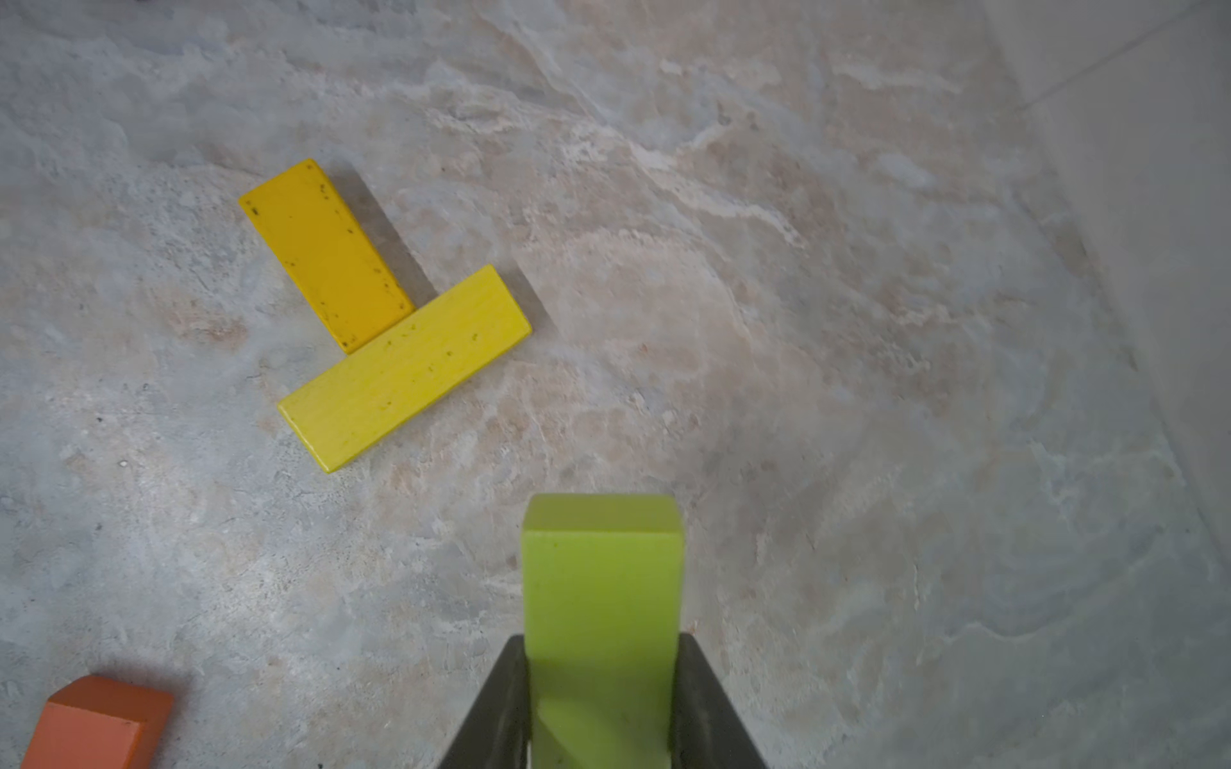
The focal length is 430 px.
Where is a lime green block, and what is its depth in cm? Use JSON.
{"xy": [600, 543], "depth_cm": 7.9}
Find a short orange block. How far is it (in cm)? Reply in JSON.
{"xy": [104, 719], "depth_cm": 14.4}
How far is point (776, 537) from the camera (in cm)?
21.6
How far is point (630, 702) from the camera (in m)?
0.085
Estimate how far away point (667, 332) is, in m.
0.203
